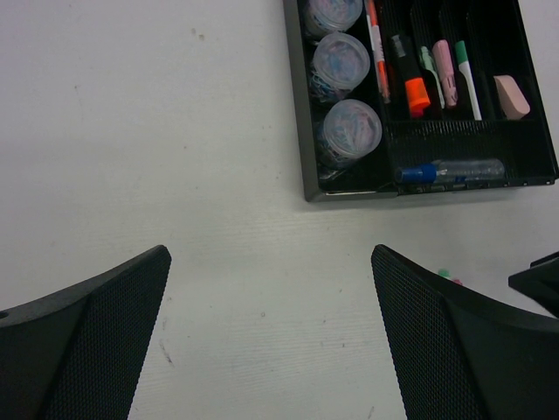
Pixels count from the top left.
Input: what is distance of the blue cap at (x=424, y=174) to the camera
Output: That's 38cm.
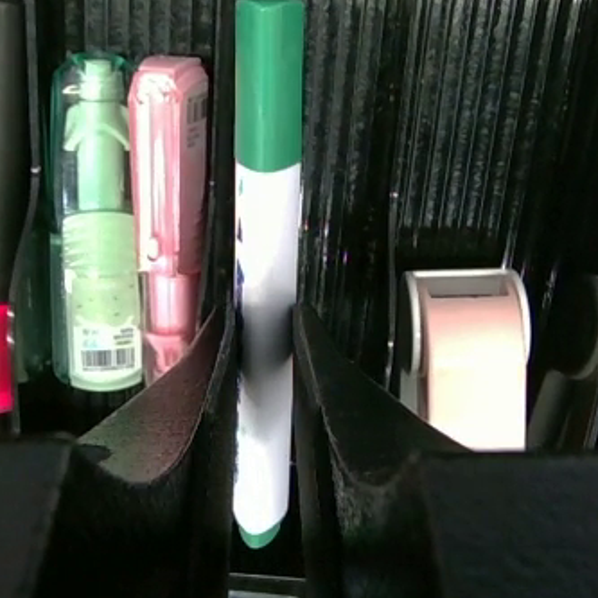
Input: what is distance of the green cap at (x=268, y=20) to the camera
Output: That's 12cm.
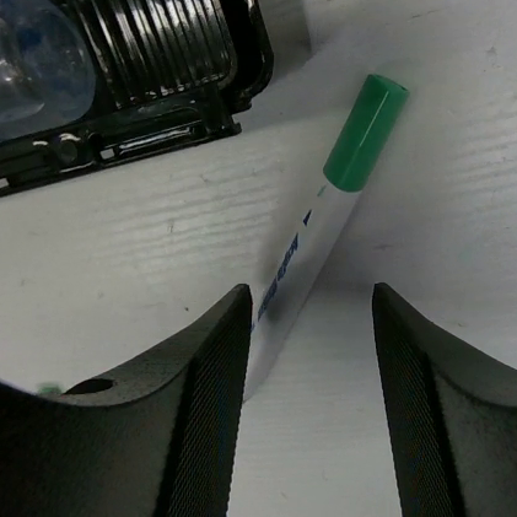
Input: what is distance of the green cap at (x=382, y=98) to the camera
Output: That's 12cm.
